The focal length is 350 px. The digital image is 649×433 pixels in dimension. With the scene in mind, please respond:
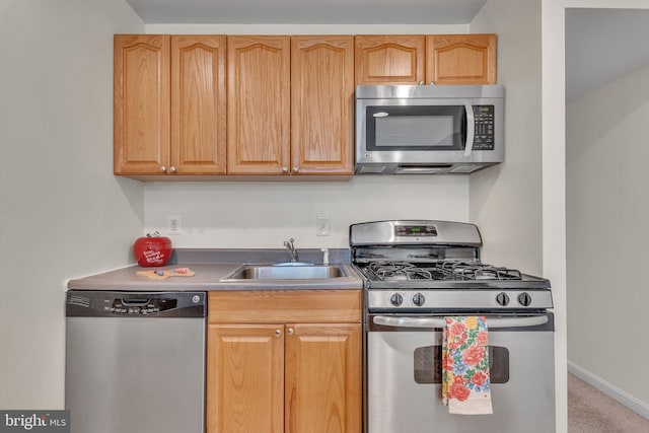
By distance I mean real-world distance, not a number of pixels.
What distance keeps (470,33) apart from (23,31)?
2.14 meters

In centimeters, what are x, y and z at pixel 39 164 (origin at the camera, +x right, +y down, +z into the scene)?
(-111, -20, 136)

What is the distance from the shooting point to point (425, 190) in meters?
2.22

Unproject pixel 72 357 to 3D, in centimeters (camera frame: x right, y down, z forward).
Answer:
(-108, 60, 149)

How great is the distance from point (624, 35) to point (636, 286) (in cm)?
162

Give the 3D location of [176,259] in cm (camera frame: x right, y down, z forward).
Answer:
(-91, 26, 215)

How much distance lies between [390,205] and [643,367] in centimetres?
201

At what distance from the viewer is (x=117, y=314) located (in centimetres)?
149

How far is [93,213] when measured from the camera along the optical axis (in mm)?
1681

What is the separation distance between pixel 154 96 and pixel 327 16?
1087mm

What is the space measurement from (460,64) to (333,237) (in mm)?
1217

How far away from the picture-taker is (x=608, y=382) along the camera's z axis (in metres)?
2.55

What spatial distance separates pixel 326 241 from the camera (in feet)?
7.20

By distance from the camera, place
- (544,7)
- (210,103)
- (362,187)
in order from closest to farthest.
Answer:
(544,7) < (210,103) < (362,187)

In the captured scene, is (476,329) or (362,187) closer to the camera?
(476,329)

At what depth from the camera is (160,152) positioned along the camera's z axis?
1857mm

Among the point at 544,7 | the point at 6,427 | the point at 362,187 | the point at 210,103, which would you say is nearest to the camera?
the point at 6,427

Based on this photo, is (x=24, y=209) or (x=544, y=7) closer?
(x=24, y=209)

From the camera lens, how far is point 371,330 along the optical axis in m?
1.47

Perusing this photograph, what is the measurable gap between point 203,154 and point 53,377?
118cm

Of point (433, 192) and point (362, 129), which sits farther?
point (433, 192)

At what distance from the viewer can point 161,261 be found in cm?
201

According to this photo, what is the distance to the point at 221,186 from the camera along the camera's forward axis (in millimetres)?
2188
